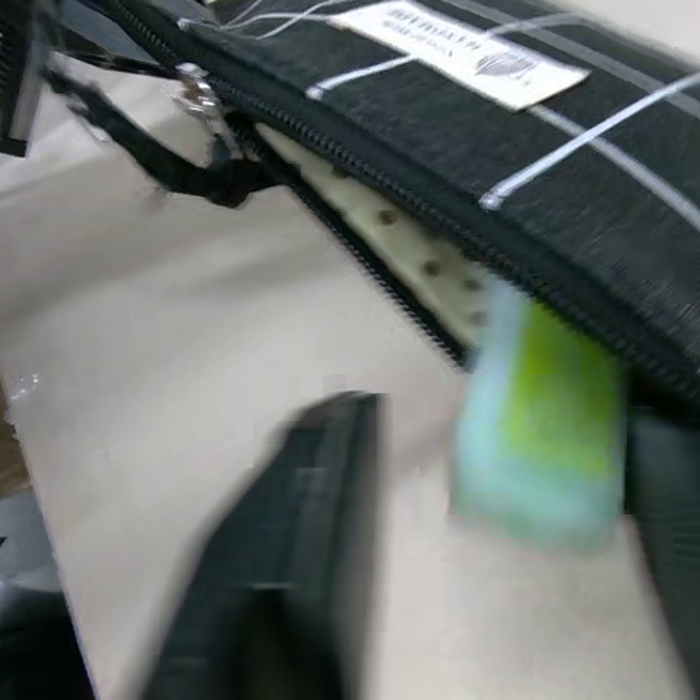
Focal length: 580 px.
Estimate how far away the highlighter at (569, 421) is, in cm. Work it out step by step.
Actual size ≈ 2.5 cm
Edges: (465, 398), (626, 434)
Size in pixels = √((626 − 465)² + (434 − 398)²) = 165 px
Depth = focal length × actual size ÷ size in pixels = 580 × 2.5 ÷ 165 = 8.8 cm
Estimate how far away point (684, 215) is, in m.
0.10
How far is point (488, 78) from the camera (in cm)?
11.4
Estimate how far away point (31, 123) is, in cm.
17.2
